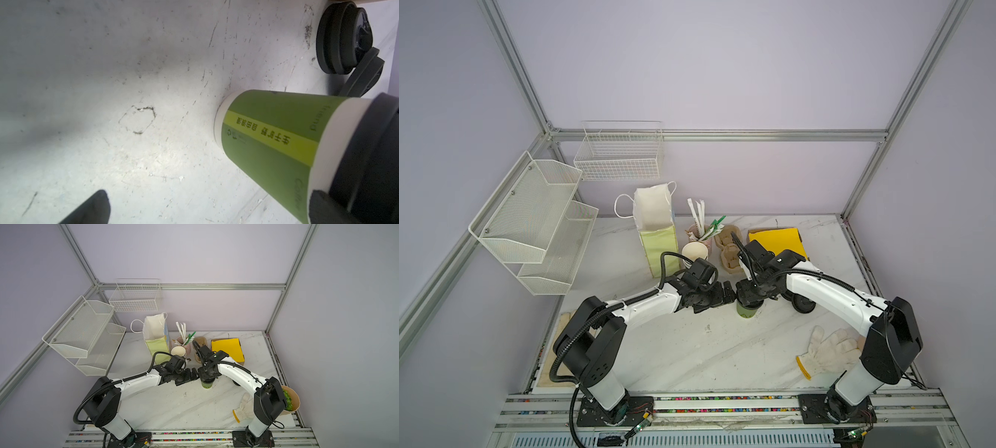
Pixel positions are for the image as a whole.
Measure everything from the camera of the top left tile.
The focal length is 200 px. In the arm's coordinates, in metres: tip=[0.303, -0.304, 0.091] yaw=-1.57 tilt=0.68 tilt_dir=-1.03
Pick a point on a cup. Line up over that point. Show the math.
Cup: at (272, 147)
Going straight down, the gripper lands at: (155, 147)
Error right in the image ≈ 0.048 m
Error up in the image ≈ 0.013 m
Image right, in the arm's axes = (cos(yaw), sin(yaw)) = (cos(-1.57), sin(-1.57)) = (0.001, -1.000)
Image up, in the arm's axes = (-sin(yaw), cos(yaw)) = (1.000, 0.001)
Move = error right * image right + error up * image up = 0.048 * (0.001, -1.000) + 0.013 * (1.000, 0.001) = (0.013, -0.048) m
Target = tip + move = (0.303, -0.304) + (0.013, -0.048) = (0.316, -0.352) m
Distance to move = sqrt(0.013^2 + (-0.048)^2) = 0.050 m
Lined up already (within 0.02 m)? 0.050 >= 0.02, so no
